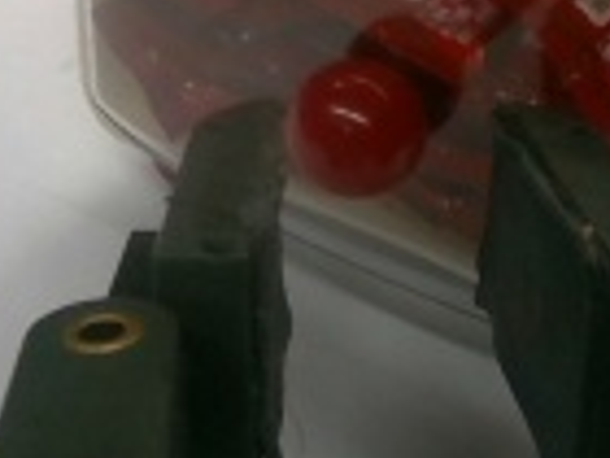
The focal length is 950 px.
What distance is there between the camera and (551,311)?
0.080m

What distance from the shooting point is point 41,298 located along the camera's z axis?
169 millimetres

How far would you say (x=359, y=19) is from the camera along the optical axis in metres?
0.130

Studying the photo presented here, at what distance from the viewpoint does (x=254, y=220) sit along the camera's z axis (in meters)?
0.079

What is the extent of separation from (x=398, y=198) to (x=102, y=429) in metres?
0.079

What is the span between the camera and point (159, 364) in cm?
6.6

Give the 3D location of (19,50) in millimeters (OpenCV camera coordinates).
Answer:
(-68, -43, 223)

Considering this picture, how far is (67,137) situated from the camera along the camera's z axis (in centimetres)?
20.1

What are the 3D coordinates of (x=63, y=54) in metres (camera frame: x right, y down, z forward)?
(-0.058, -0.042, 0.223)

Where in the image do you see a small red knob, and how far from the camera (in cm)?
(363, 124), 11.4 cm

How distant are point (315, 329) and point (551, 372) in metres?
0.089

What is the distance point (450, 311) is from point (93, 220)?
0.070m

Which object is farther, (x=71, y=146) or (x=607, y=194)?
(x=71, y=146)

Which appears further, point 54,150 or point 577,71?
point 54,150

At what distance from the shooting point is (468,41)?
0.124 m

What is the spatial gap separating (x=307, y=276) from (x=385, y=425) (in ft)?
0.109

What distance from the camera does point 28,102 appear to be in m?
0.209

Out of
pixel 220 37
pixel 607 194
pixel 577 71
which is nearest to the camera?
pixel 607 194
